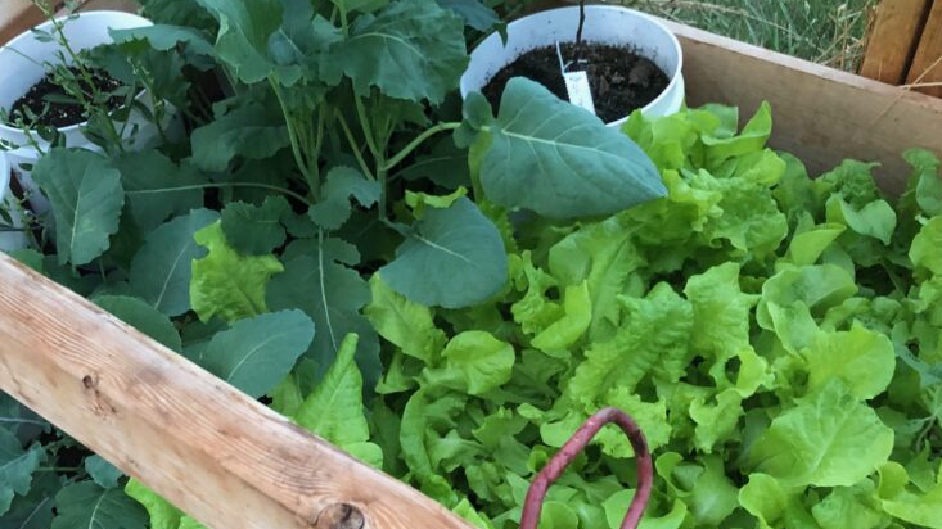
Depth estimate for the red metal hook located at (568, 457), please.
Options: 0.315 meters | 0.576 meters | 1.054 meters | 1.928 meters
1.054 meters
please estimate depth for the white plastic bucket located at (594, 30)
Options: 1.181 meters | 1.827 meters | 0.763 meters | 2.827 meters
1.827 meters
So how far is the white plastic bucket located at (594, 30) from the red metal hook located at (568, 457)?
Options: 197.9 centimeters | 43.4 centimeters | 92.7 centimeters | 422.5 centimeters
92.7 centimeters
